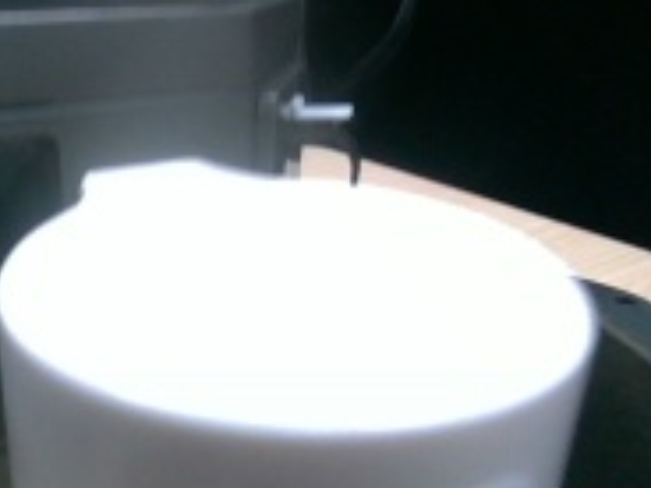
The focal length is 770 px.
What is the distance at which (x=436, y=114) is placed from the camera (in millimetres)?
1590

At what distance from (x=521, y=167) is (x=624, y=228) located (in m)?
0.205

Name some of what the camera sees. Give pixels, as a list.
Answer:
- cup [295, 433]

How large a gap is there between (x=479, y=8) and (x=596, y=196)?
395 mm

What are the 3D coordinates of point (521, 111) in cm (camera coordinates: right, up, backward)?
(33.9, 23.5, -147.2)

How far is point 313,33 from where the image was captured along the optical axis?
168.6 centimetres

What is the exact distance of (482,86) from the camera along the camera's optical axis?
1.513 metres

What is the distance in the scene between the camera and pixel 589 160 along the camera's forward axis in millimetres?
1407

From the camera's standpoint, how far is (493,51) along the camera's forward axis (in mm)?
1484

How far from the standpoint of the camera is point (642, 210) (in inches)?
53.63

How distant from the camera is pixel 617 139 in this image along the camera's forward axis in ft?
4.475

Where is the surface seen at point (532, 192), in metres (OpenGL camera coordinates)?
(0.363, 0.091, -1.494)

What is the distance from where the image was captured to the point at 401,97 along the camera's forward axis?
1.629 meters
